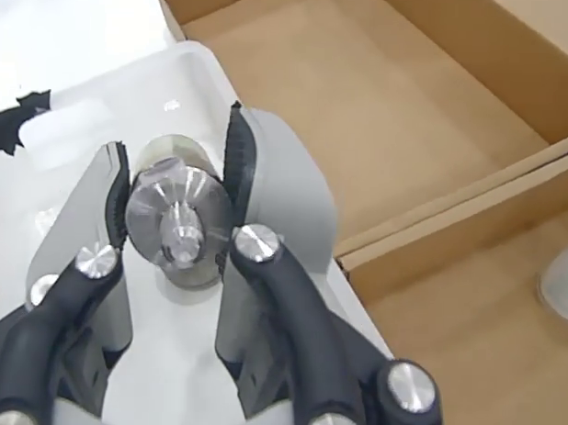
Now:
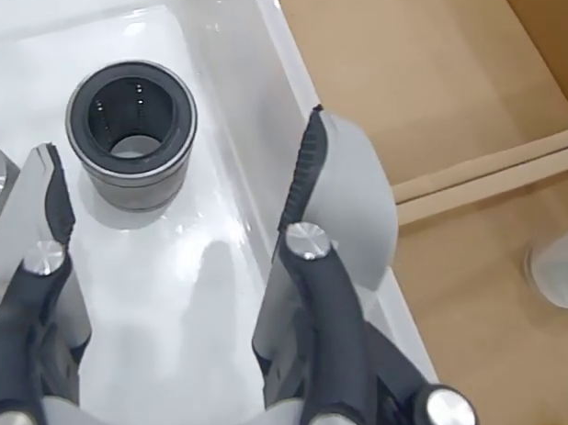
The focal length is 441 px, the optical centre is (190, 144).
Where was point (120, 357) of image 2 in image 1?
[196, 408]
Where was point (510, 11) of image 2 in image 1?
[481, 85]
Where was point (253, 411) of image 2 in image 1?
out of view
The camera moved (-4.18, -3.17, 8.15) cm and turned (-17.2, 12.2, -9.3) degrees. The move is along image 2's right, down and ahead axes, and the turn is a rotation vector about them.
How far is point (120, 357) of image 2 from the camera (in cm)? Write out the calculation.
Match in image 1: (196, 408)
Lens distortion: too large to triangulate
Depth ≈ 21.0 cm
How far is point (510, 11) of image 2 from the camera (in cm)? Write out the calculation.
Match in image 1: (481, 85)
Lens distortion: too large to triangulate
Depth ≈ 28.2 cm
